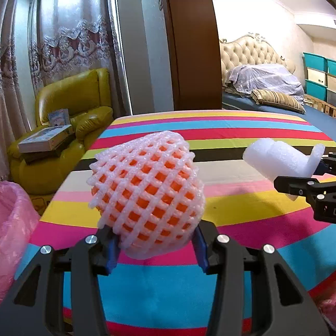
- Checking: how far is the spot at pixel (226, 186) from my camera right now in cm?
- ~23.2 centimetres
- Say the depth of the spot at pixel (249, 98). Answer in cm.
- ~151.6 centimetres
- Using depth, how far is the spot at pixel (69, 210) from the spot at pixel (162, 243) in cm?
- ~20.0 centimetres
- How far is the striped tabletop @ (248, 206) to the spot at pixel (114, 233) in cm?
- ~18.0 centimetres
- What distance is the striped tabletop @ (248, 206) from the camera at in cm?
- ~19.5 centimetres
